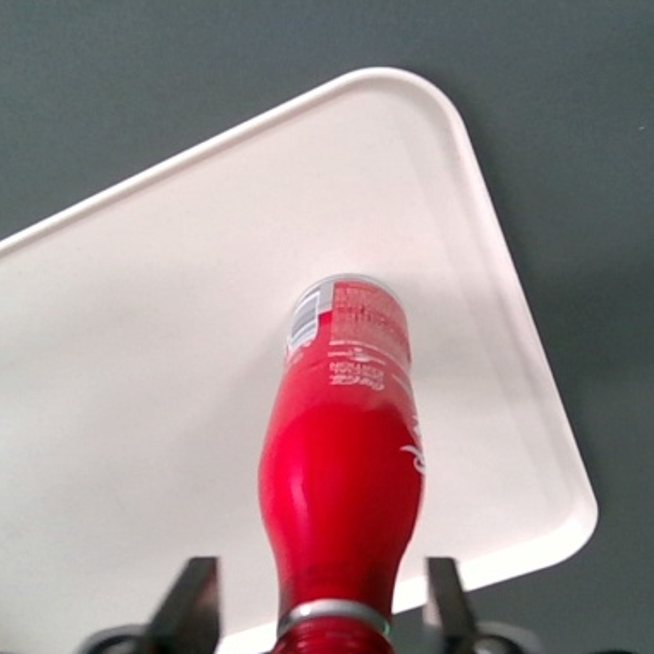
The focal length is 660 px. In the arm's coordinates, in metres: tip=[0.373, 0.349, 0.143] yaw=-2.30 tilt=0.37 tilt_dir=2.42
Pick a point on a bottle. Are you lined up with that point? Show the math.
Bottle: pixel (340, 466)
Going straight down, the gripper lands at: (312, 590)
Offset right in the image ≈ 0.007 m
Offset up in the image ≈ 0.025 m
Image right, in the arm's axes = (cos(yaw), sin(yaw)) = (cos(-2.30), sin(-2.30)) = (-0.666, -0.746)
Image up, in the arm's axes = (-sin(yaw), cos(yaw)) = (0.746, -0.666)
Move = offset right × image right + offset up × image up = 0.007 × (-0.666, -0.746) + 0.025 × (0.746, -0.666) = (0.014, -0.022) m
Target = tip + move = (0.373, 0.349) + (0.014, -0.022) = (0.387, 0.327) m
Length of the move = √(0.014² + (-0.022)²) = 0.026 m
Lined up (within 0.02 m)? 0.026 ≥ 0.02, so no
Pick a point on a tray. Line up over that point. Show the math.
Tray: pixel (31, 426)
Going straight down, the gripper lands at: (312, 590)
Offset right in the image ≈ -0.145 m
Offset up in the image ≈ -0.052 m (as if seen from straight overhead; perspective puts the point's pixel above the landing spot)
Image right, in the arm's axes = (cos(yaw), sin(yaw)) = (cos(-2.30), sin(-2.30)) = (-0.666, -0.746)
Image up, in the arm's axes = (-sin(yaw), cos(yaw)) = (0.746, -0.666)
Move = offset right × image right + offset up × image up = -0.145 × (-0.666, -0.746) + (-0.052) × (0.746, -0.666) = (0.058, 0.143) m
Target = tip + move = (0.373, 0.349) + (0.058, 0.143) = (0.431, 0.492) m
Length of the move = √(0.058² + 0.143²) = 0.154 m
Lined up before the move (within 0.02 m)? 0.154 ≥ 0.02, so no
